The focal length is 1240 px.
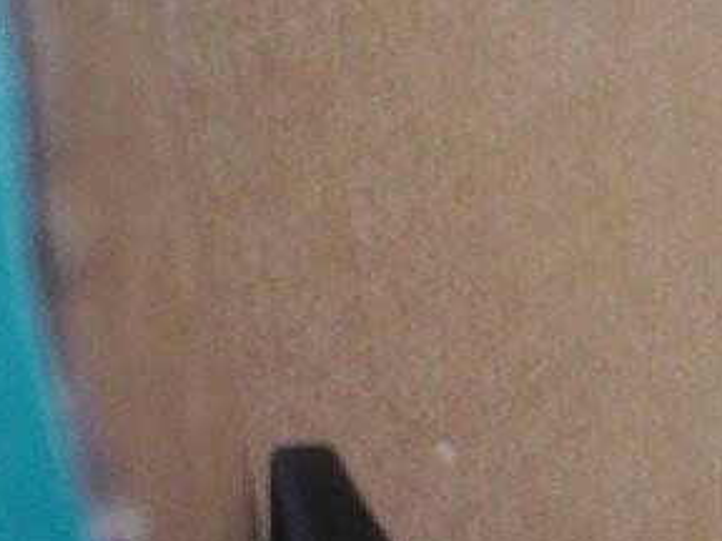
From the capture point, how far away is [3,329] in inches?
16.20

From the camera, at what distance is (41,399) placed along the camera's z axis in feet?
1.329

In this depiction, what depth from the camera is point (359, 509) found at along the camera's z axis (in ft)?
0.338

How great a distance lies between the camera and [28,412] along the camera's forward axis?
15.97 inches

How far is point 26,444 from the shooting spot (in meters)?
0.405

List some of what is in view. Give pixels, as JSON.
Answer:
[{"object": "box", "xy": [452, 128]}]

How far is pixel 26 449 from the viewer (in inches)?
15.93

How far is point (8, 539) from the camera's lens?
40.3 centimetres
